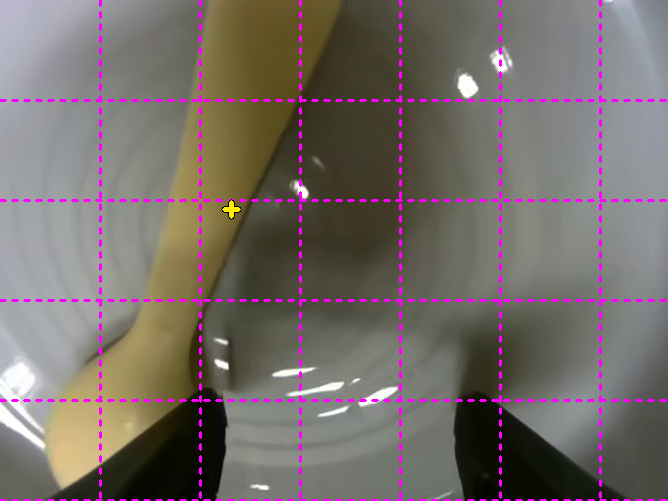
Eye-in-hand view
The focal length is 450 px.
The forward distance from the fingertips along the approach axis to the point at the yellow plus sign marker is 0.011 m.
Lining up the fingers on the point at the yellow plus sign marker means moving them 0.021 m to the left and 0.042 m up.
